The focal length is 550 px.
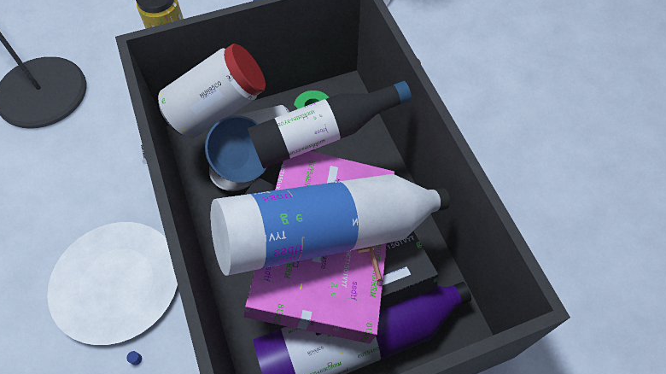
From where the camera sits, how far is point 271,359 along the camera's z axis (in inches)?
28.02

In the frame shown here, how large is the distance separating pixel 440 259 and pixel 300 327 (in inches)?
11.37

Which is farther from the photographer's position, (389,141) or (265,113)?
(389,141)

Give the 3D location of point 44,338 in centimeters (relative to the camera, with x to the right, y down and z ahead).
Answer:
(-42.6, 22.4, 81.7)

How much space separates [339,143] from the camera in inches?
38.49

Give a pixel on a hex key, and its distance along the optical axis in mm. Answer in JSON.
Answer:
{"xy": [373, 260], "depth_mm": 704}

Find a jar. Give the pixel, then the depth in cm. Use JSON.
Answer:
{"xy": [211, 91], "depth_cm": 76.3}

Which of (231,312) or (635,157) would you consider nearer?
(231,312)

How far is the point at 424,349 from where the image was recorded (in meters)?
0.803

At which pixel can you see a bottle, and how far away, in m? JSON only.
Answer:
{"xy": [322, 123], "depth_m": 0.740}

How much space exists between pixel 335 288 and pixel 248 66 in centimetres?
33.9

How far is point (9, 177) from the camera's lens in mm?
949

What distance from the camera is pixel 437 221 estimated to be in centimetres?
88.9

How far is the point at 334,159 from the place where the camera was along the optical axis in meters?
0.798

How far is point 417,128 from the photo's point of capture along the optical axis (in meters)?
0.842

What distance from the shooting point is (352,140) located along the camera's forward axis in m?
0.980

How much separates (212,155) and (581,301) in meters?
0.610

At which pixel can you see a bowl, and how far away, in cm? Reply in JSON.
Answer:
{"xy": [233, 149], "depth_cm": 84.9}

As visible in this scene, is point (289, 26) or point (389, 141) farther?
point (389, 141)

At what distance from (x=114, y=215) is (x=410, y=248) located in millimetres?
496

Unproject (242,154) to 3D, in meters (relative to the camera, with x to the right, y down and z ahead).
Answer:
(-0.142, -0.050, 0.855)
